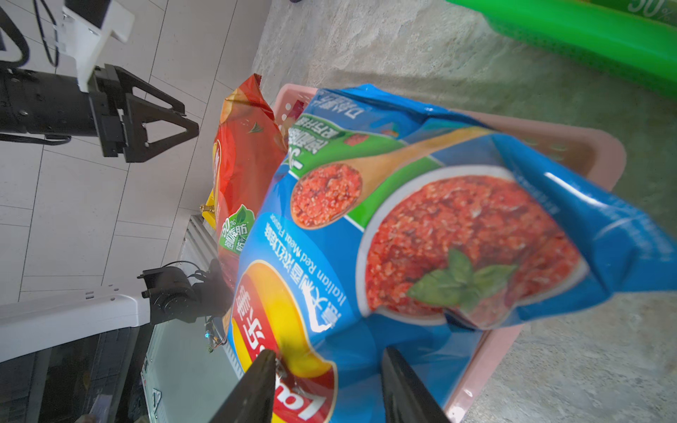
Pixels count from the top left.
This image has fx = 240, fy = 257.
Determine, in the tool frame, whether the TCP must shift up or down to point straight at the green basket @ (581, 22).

You'd move up.

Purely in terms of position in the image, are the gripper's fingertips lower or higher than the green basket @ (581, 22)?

The gripper's fingertips are lower in the image.

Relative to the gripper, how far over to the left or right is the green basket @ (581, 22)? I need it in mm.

It's 138 millimeters right.

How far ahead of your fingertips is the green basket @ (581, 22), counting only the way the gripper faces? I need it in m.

Approximately 0.10 meters.

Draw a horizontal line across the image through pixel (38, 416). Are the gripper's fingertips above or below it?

The gripper's fingertips appear above pixel (38, 416) in the image.

